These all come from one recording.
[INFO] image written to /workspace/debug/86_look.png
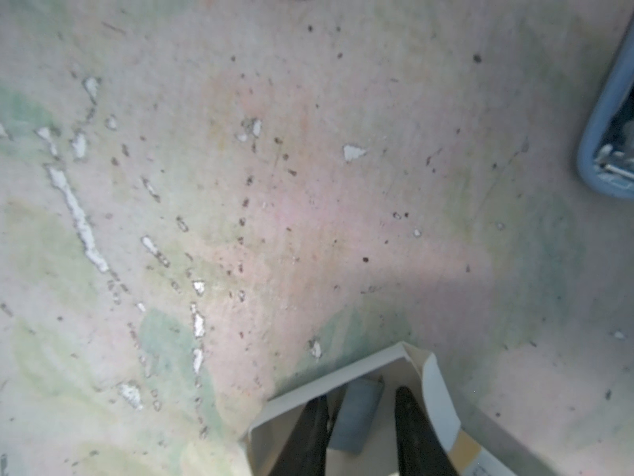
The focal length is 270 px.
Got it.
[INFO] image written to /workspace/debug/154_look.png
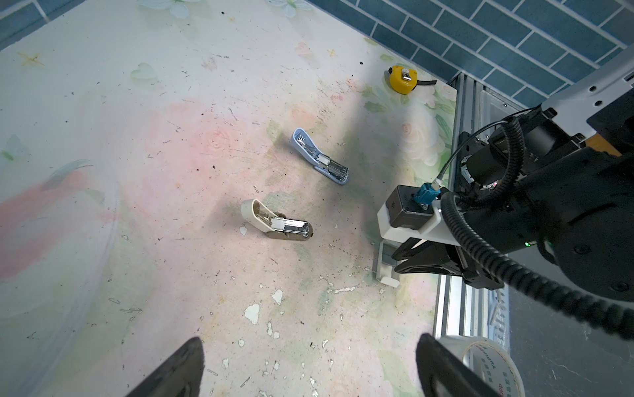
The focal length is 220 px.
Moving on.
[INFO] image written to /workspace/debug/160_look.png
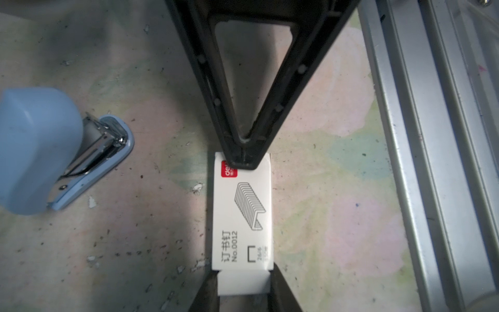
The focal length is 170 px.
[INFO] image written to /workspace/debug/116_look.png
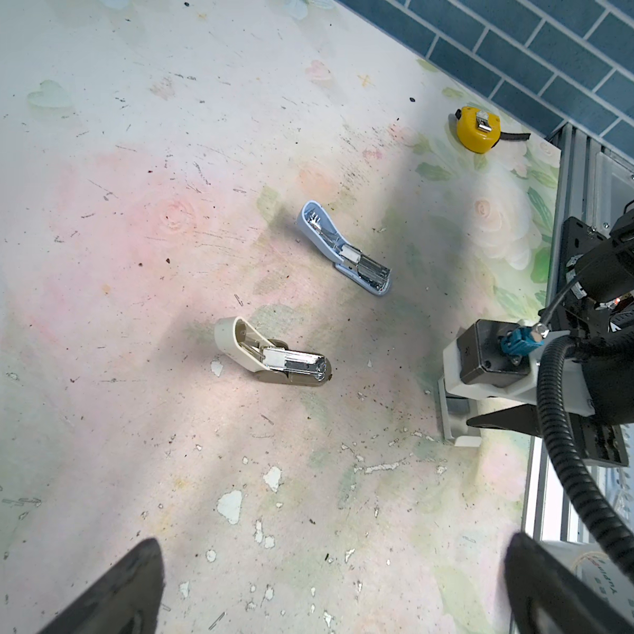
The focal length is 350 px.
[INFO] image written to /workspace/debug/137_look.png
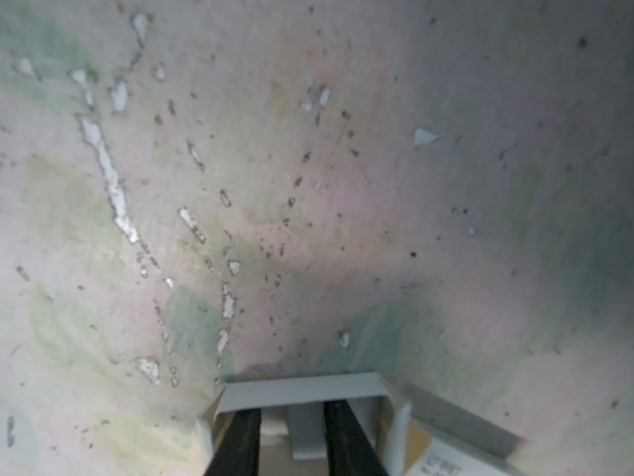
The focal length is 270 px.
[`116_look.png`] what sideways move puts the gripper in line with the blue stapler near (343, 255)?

1.5 centimeters right

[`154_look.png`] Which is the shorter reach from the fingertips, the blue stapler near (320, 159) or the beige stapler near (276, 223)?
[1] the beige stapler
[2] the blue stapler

1

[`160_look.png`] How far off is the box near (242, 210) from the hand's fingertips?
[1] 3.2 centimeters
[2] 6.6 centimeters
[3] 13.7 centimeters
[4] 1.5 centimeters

1

